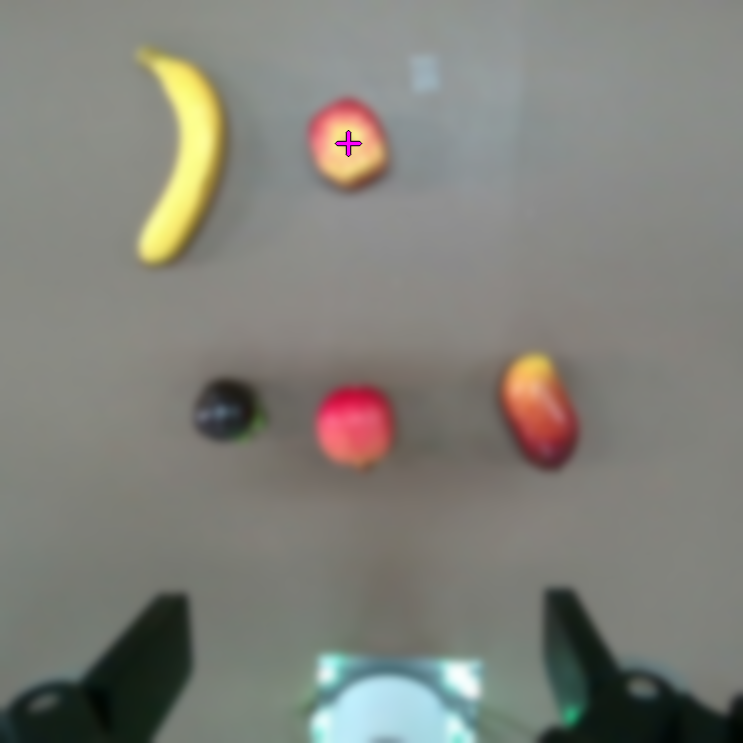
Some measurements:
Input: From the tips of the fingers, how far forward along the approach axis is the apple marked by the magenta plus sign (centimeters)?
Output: 37.3 cm
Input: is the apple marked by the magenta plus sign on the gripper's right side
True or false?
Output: false
